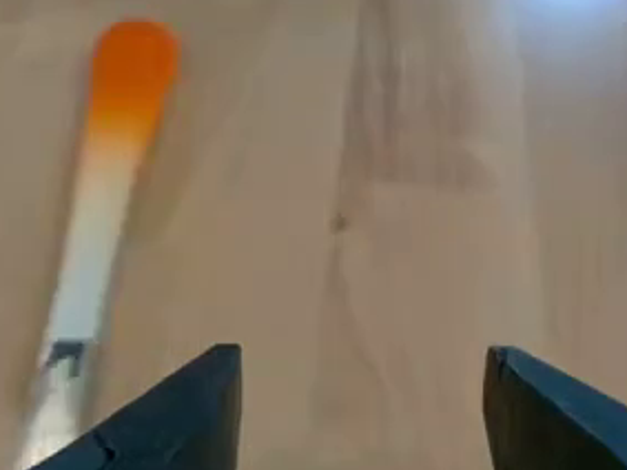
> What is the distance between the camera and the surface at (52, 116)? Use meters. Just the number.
0.183
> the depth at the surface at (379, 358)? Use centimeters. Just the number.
14.7
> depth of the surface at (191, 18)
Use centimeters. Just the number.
21.2
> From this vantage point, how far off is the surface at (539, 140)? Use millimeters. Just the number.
192
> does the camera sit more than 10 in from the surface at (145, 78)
No
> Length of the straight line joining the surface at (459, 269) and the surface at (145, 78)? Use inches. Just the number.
3.7
